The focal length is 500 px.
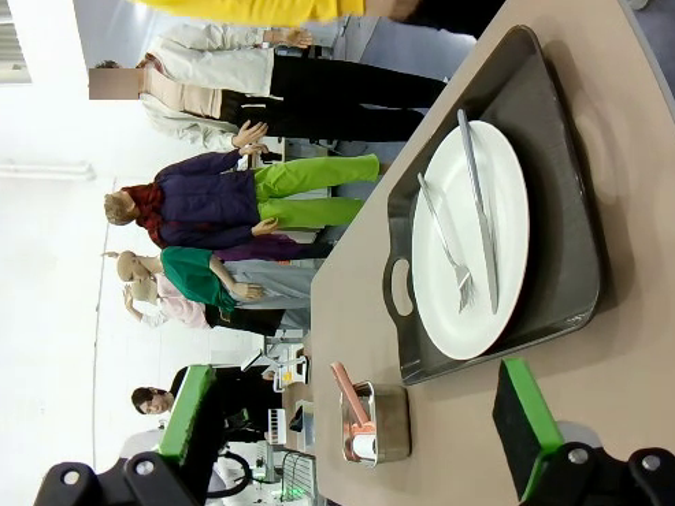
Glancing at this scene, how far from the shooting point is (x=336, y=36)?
13.298ft

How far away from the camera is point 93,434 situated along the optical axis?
160.17 inches

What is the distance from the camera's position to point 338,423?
1.049m

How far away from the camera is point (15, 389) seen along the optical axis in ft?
12.898

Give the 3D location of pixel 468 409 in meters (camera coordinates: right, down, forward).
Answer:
(0.148, 0.179, 0.533)

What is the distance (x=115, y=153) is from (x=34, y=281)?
1566 mm

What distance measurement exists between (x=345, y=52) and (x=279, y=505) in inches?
136.81

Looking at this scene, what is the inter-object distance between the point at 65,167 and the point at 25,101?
3.285 feet

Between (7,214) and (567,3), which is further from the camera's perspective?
(7,214)

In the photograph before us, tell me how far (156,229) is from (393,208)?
7.054 ft

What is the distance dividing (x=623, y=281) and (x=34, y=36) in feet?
15.930

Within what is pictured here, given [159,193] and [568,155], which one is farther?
[159,193]

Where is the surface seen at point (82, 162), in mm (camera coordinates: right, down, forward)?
(-2678, -936, 4690)

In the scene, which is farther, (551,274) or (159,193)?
(159,193)

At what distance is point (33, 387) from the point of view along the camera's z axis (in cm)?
399.4

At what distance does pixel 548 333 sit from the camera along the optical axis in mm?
388

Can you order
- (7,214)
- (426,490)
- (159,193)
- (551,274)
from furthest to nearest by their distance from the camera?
(7,214), (159,193), (426,490), (551,274)

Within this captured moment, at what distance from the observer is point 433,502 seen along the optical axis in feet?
1.937

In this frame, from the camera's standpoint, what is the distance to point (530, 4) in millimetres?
443

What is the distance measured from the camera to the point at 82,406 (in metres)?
4.105

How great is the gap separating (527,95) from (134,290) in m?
2.705

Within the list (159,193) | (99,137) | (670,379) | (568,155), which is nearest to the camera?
(670,379)

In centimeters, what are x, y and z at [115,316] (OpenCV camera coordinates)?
(-212.5, 61.0, 441.7)
